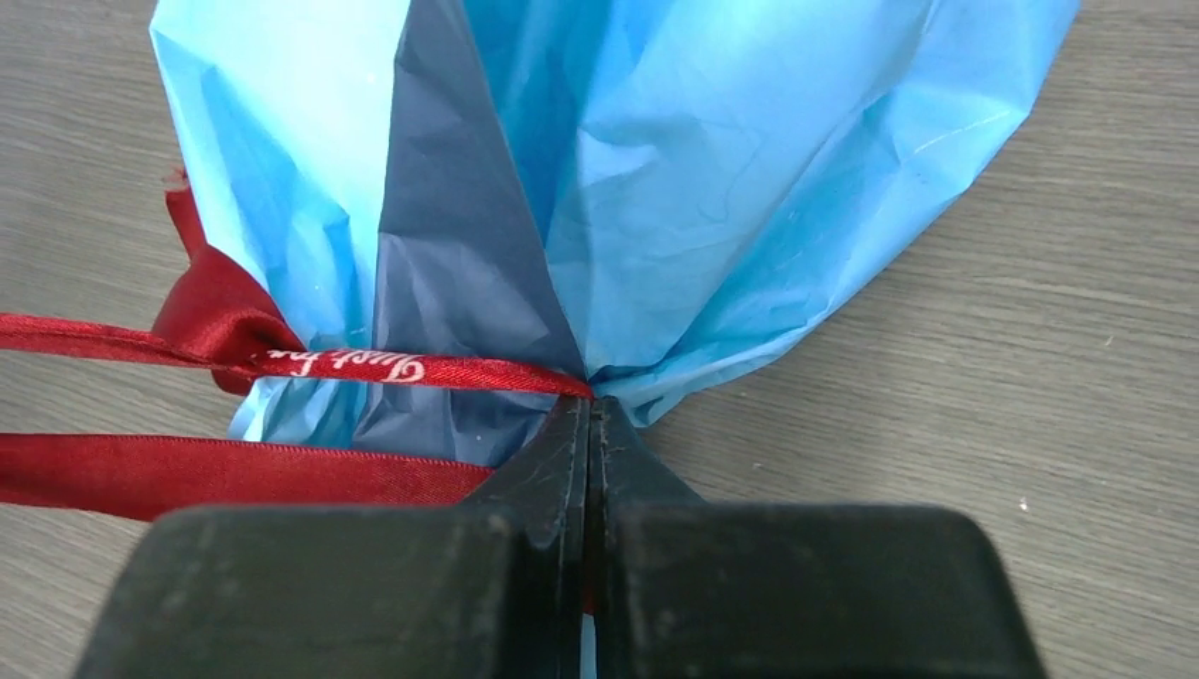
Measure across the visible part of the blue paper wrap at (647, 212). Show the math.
True size ≈ 20.2 cm
Endpoints: (200, 212), (939, 212)
Size in the image = 939 − 200 = 739 px
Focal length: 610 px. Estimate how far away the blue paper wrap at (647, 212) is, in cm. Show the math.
Depth = focal length × true size ÷ size in the image = 610 × 20.2 ÷ 739 = 16.7 cm
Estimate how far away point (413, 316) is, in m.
0.15
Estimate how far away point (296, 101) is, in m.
0.17
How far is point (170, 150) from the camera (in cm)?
29.2
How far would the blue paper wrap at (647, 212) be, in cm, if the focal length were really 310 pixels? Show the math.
Depth = focal length × true size ÷ size in the image = 310 × 20.2 ÷ 739 = 8.5 cm
